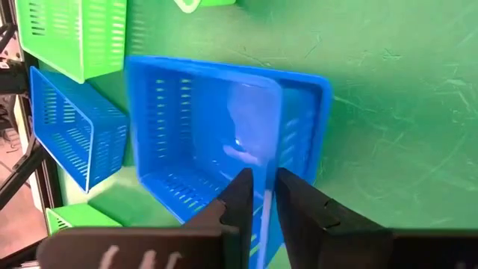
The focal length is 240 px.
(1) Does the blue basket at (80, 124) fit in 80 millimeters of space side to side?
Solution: no
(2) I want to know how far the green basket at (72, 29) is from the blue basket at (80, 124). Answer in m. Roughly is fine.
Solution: roughly 0.14 meters
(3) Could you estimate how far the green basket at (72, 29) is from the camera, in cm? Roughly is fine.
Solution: roughly 34 centimeters
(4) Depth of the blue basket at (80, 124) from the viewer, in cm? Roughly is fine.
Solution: roughly 38 centimeters
